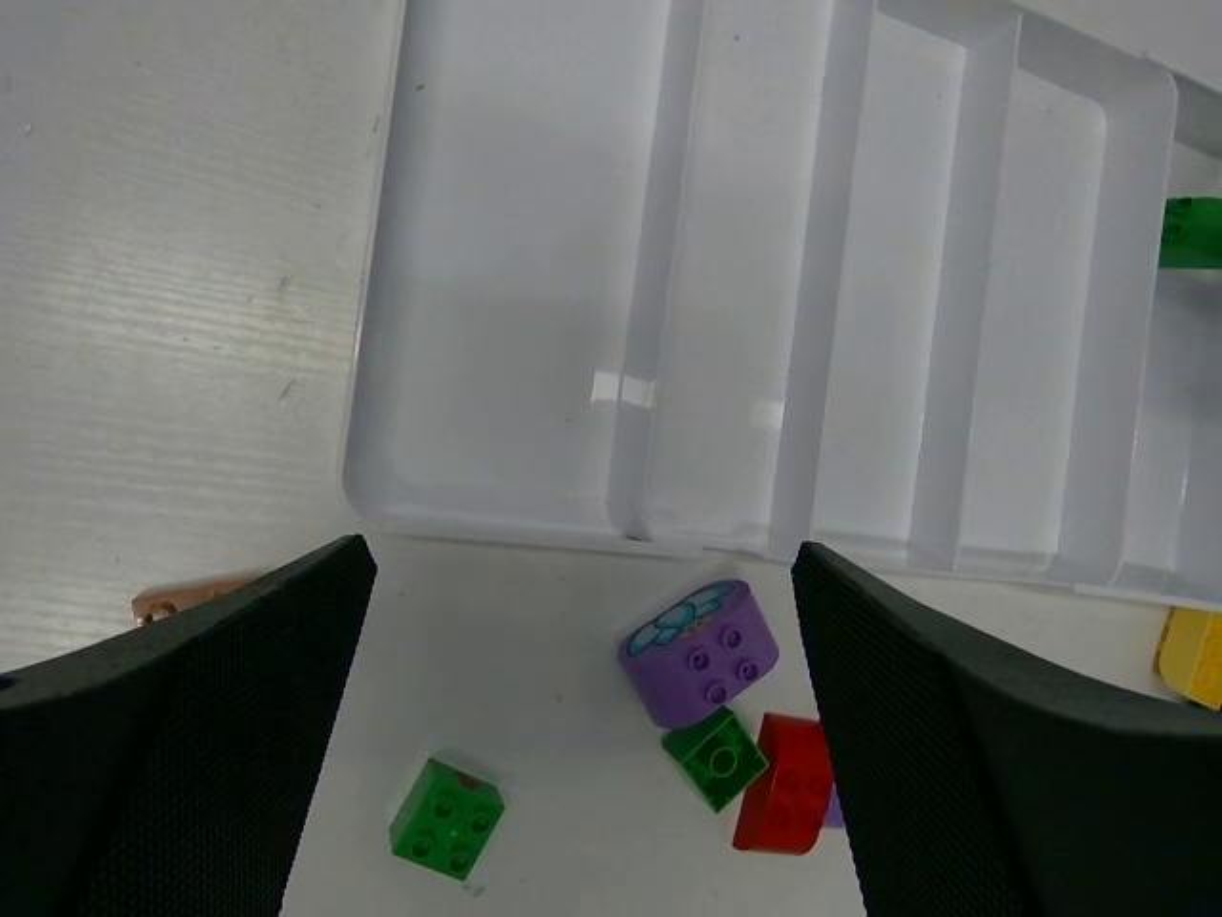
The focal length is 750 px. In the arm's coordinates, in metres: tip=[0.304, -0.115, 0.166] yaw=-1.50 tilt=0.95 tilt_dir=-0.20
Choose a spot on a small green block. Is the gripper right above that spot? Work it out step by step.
Small green block: pixel (451, 810)
Going straight down, the gripper lands at: (461, 513)
Gap right in the picture ≈ -0.005 m
Gap up in the picture ≈ -0.111 m
Picture right, in the arm's axes = (cos(yaw), sin(yaw)) = (cos(-1.50), sin(-1.50)) = (0.071, -0.997)
Picture up, in the arm's axes = (-sin(yaw), cos(yaw)) = (0.997, 0.071)
Move = gap right × picture right + gap up × picture up = -0.005 × (0.071, -0.997) + (-0.111) × (0.997, 0.071) = (-0.111, -0.003) m
Goal = tip + move = (0.304, -0.115) + (-0.111, -0.003) = (0.193, -0.118) m
Length of the move = √((-0.111)² + (-0.003)²) = 0.111 m
Lined up (within 0.02 m)? 0.111 ≥ 0.02, so no
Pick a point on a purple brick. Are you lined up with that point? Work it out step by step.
Purple brick: pixel (711, 644)
Going straight down, the gripper lands at: (461, 513)
Gap right in the picture ≈ 0.093 m
Gap up in the picture ≈ -0.051 m
Picture right, in the arm's axes = (cos(yaw), sin(yaw)) = (cos(-1.50), sin(-1.50)) = (0.071, -0.997)
Picture up, in the arm's axes = (-sin(yaw), cos(yaw)) = (0.997, 0.071)
Move = gap right × picture right + gap up × picture up = 0.093 × (0.071, -0.997) + (-0.051) × (0.997, 0.071) = (-0.044, -0.096) m
Goal = tip + move = (0.304, -0.115) + (-0.044, -0.096) = (0.260, -0.211) m
Length of the move = √((-0.044)² + (-0.096)²) = 0.106 m
Lined up (within 0.02 m)? 0.106 ≥ 0.02, so no
